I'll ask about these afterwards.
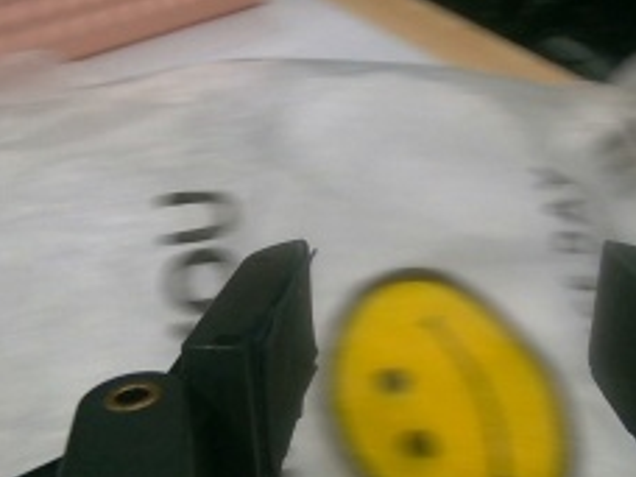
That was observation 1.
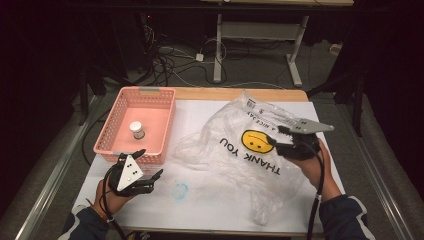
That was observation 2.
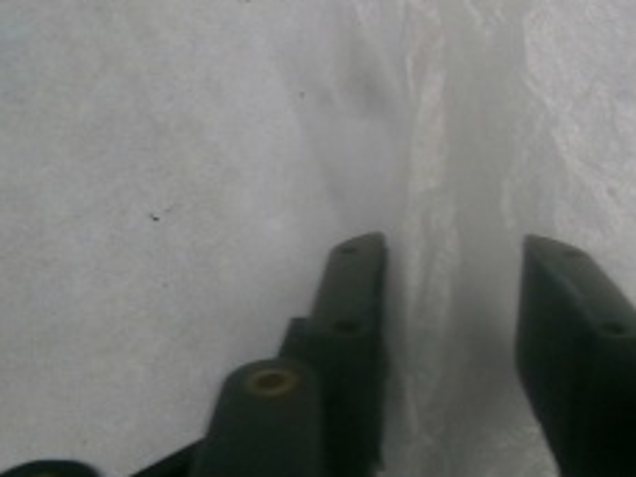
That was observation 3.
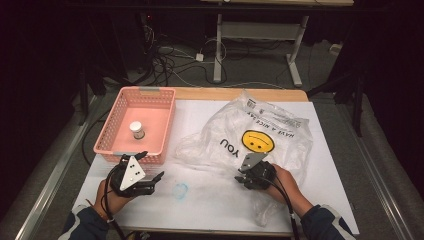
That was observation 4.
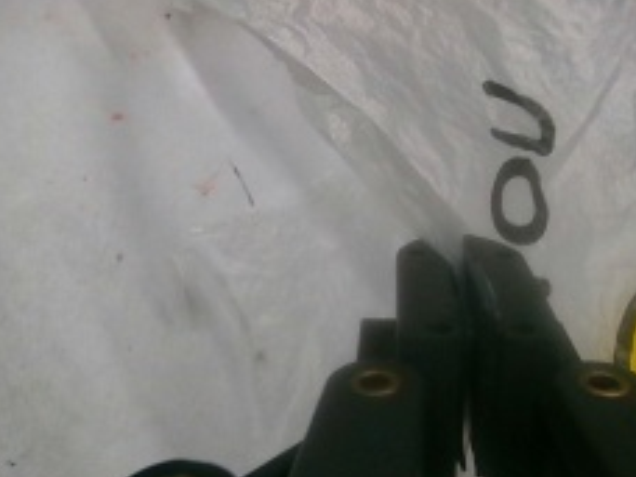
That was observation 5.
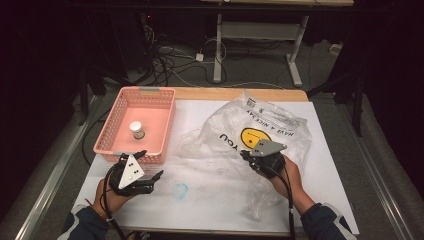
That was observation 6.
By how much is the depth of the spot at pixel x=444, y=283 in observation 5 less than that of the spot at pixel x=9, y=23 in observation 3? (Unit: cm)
3.7 cm

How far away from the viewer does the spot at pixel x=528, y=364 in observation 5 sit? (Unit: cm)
7.6 cm

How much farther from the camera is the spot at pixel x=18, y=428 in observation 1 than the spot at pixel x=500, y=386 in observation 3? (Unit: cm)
13.0 cm

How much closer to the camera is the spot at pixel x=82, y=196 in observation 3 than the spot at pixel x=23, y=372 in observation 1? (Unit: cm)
12.2 cm

